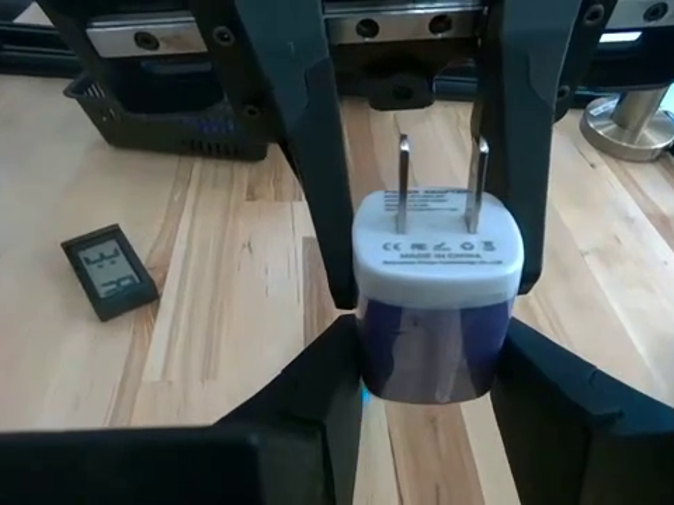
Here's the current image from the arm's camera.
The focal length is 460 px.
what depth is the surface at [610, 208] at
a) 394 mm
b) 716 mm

a)

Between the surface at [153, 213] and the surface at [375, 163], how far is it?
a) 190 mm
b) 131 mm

a)

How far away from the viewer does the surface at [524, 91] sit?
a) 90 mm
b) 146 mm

a)

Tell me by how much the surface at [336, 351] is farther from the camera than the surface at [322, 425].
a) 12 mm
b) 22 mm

b)

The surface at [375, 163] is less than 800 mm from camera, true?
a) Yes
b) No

a)

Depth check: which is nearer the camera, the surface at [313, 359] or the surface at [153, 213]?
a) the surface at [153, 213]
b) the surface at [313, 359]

b)

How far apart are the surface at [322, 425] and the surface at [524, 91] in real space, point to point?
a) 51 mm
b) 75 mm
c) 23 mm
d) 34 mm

b)

